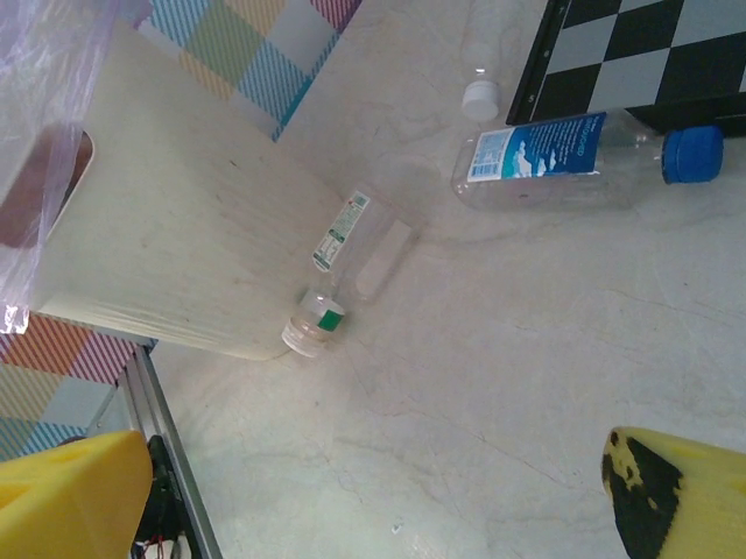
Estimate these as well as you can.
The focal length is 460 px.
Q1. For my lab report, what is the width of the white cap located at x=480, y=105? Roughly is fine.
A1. Around 0.03 m

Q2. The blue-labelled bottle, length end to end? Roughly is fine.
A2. Around 0.16 m

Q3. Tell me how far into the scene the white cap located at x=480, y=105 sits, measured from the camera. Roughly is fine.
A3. Around 0.38 m

